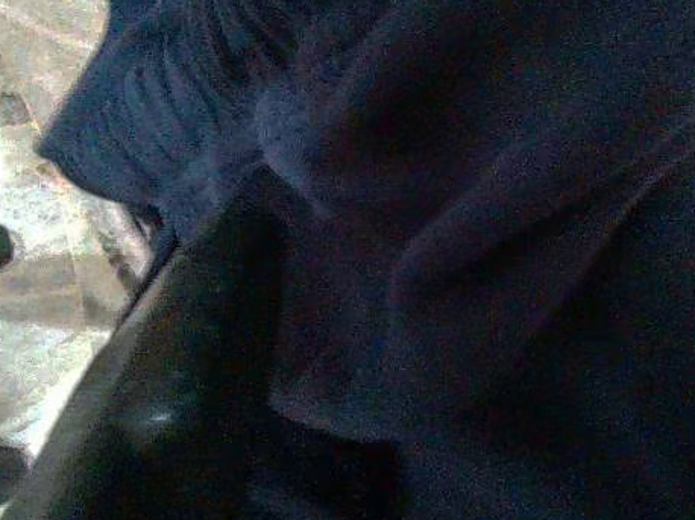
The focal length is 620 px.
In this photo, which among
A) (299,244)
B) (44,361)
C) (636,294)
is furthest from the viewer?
(44,361)

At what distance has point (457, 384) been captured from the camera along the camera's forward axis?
73 millimetres

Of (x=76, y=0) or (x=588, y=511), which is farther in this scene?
(x=76, y=0)

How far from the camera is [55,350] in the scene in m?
0.714

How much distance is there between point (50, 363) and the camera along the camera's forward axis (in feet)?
2.325

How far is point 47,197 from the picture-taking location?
0.761 meters

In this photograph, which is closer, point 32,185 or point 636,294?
point 636,294

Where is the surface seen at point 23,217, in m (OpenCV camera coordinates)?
(-0.378, -0.051, 0.747)

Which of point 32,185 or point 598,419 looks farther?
point 32,185

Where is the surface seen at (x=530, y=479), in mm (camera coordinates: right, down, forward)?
(21, 25, 70)

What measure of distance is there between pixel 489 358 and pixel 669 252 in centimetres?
2.2

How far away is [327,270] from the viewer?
8.5 cm

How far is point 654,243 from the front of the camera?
0.059 metres

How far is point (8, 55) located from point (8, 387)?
0.417 m

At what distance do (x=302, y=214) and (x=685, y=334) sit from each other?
0.048 m

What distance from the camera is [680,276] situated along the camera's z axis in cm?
5.9

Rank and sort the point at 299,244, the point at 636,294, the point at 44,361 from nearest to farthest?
the point at 636,294, the point at 299,244, the point at 44,361

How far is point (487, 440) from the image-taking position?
73 mm

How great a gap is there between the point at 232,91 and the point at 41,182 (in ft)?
2.467

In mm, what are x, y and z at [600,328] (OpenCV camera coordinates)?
(26, 7, 63)

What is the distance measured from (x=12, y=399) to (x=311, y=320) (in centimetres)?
70.3

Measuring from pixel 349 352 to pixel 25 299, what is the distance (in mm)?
729

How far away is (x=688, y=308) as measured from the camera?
5.9 centimetres
